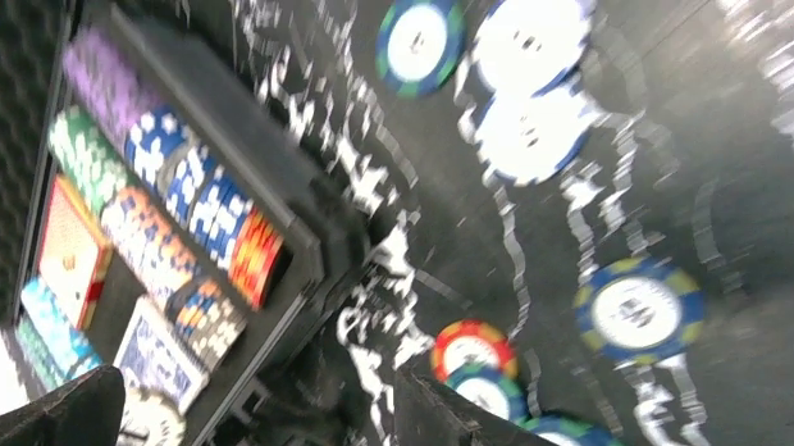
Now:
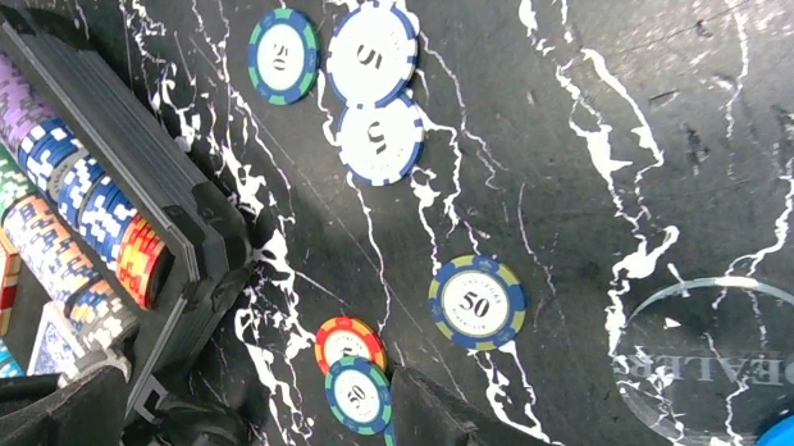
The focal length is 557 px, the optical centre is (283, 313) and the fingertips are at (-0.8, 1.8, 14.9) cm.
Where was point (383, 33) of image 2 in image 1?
[548, 13]
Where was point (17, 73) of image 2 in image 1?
[123, 61]
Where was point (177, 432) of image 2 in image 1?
[265, 434]
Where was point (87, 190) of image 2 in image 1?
[200, 183]
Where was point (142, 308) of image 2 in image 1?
[254, 307]
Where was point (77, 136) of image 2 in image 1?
[188, 127]
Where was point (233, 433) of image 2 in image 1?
[328, 438]
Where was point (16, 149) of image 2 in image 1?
[123, 140]
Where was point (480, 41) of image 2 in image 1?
[676, 20]
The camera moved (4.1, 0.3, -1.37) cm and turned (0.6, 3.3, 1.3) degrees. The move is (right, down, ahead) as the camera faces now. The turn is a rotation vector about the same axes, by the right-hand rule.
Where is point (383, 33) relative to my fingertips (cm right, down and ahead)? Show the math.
In image 1: (548, 13)
Lens distortion: small
Without the rotation = (548, 13) rotated by (-0.6, -3.3, -1.3) degrees = (502, 22)
Disparity in x = 502 - 383 = 119 px
Pixels from centre = 502 - 283 = 219 px
Depth = (focal length * move right - pixels from centre * move ahead) / disparity = (557 * 4.1 - 219 * (-1.37)) / 119 = (2283.7 - (-300.03)) / 119 = 2583.73 / 119 = 21.7 cm
Right of the camera = (x - centre x) * depth / focal length = (383 - 283) * 21.7 / 557 = 3.9 cm
Down from the camera = (y - centre y) * depth / focal length = (33 - 313) * 21.7 / 557 = -10.9 cm
From the fingertips = (right, down, depth) - fingertips = (3.9, -10.9, 21.7) - (-0.8, 1.8, 14.9) = (4.7, -12.7, 6.8) cm
Between the fingers? no
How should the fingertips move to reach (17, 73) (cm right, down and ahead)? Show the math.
In image 1: (123, 61)
Lens distortion: small
Without the rotation = (123, 61) rotated by (-0.6, -3.3, -1.3) degrees = (83, 67)
Disparity in x = 83 - 17 = 66 px
Pixels from centre = 83 - 283 = -200 px
Depth = (focal length * move right - pixels from centre * move ahead) / disparity = (557 * 4.1 - (-200) * (-1.37)) / 66 = (2283.7 - 274) / 66 = 2009.7 / 66 = 30.4 cm
Right of the camera ≈ -14.8 cm
Down from the camera ≈ -13.3 cm
From the fingertips = (right, down, depth) - fingertips = (-14.8, -13.3, 30.4) - (-0.8, 1.8, 14.9) = (-14.0, -15.1, 15.5) cm
Between the fingers? no
